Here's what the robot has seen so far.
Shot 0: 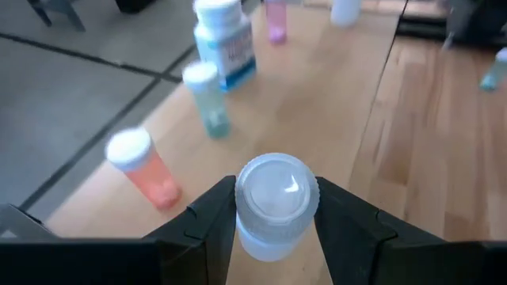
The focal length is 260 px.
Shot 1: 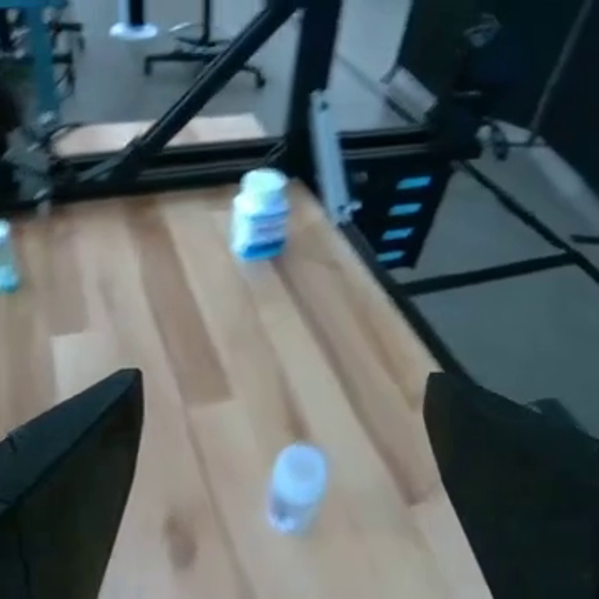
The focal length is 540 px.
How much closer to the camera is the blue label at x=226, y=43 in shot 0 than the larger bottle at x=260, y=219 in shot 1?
29.4cm
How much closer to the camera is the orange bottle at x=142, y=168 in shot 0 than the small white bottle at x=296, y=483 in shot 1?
16.7cm
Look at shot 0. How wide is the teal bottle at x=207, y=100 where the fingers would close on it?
2.5cm
